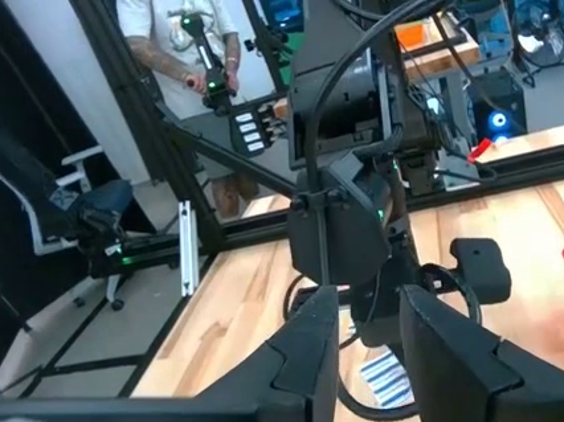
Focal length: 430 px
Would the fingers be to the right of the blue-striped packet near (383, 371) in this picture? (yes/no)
No
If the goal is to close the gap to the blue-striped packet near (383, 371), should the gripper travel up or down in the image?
down
